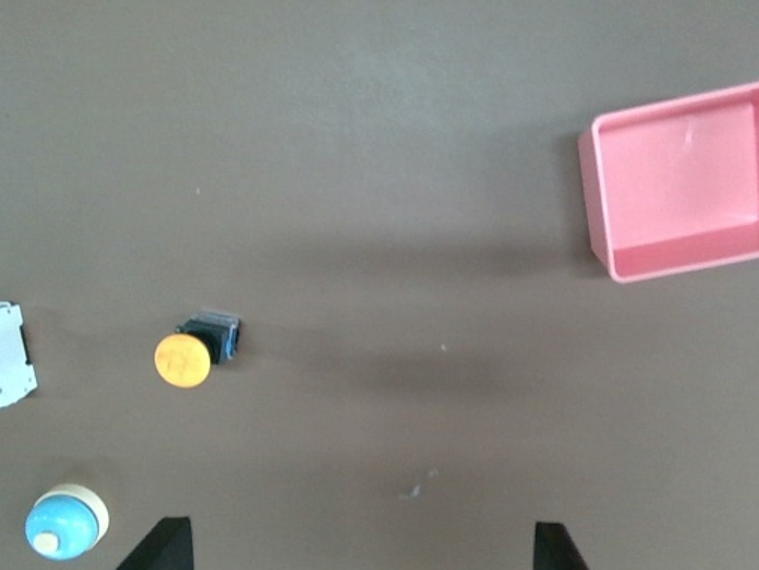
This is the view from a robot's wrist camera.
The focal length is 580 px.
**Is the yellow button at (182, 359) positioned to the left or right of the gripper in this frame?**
Left

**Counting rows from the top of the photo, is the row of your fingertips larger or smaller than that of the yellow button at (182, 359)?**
Larger

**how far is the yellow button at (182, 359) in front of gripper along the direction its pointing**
0.247 m

